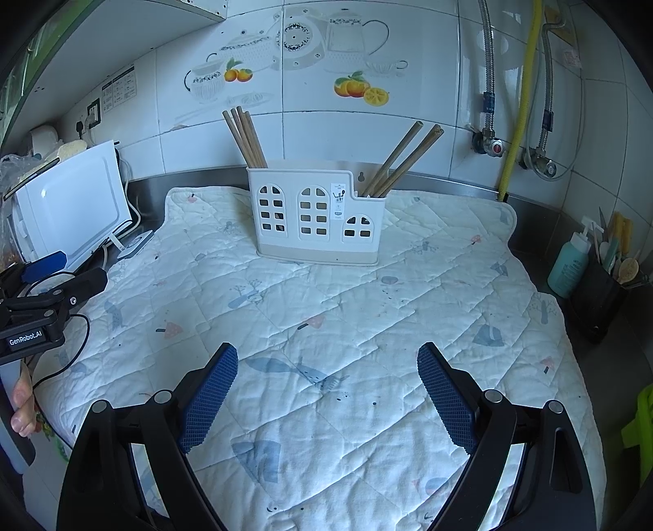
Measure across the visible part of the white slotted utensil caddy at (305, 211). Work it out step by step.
Actual size ≈ 18.8 cm
Edges: (252, 209), (383, 214)
Apparent size = √((383 - 252)² + (214 - 209)²) = 131 px
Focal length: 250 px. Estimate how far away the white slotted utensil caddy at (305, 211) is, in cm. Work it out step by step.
Depth = focal length · actual size / apparent size = 250 · 18.8 / 131 = 35.9 cm
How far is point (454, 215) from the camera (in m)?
0.433
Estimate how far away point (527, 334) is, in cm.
24.8
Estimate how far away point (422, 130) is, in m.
0.384
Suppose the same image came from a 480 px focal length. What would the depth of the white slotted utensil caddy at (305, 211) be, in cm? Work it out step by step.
Depth = focal length · actual size / apparent size = 480 · 18.8 / 131 = 68.9 cm
